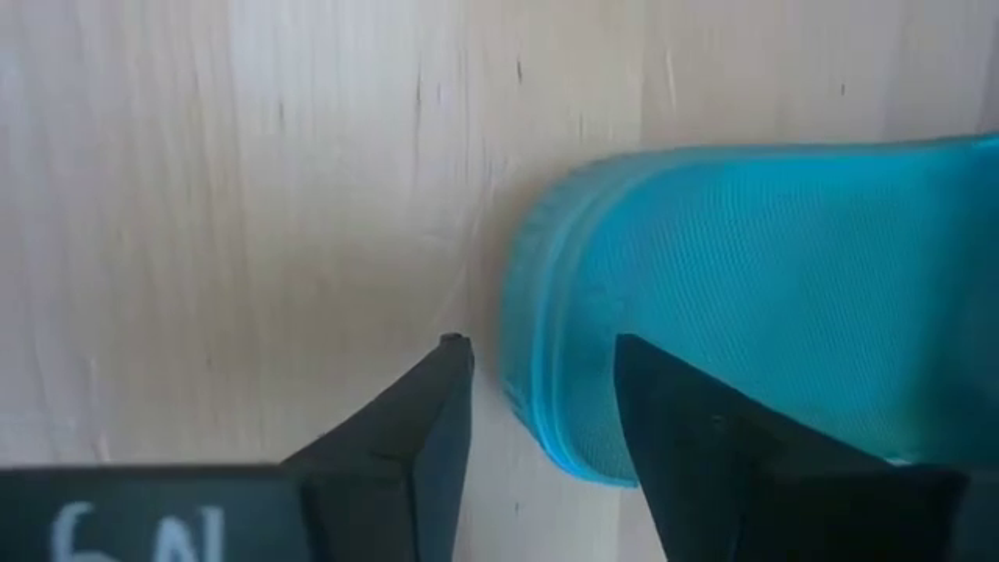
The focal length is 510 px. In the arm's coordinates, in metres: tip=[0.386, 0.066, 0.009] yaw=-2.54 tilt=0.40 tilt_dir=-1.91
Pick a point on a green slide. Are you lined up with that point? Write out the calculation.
Green slide: at (539, 398)
Where the gripper would land: (546, 364)
Gap right in the picture ≈ -0.001 m
Gap up in the picture ≈ -0.008 m
Picture right, in the arm's axes = (cos(yaw), sin(yaw)) = (cos(-2.54), sin(-2.54)) = (-0.824, -0.566)
Picture up, in the arm's axes = (-sin(yaw), cos(yaw)) = (0.566, -0.824)
Move = gap right * picture right + gap up * picture up = -0.001 * (-0.824, -0.566) + (-0.008) * (0.566, -0.824) = (-0.004, 0.007) m
Target = tip + move = (0.386, 0.066) + (-0.004, 0.007) = (0.382, 0.073) m
Length of the move = sqrt((-0.004)^2 + 0.007^2) = 0.008 m
Lined up (within 0.02 m)? 0.008 < 0.02, so yes
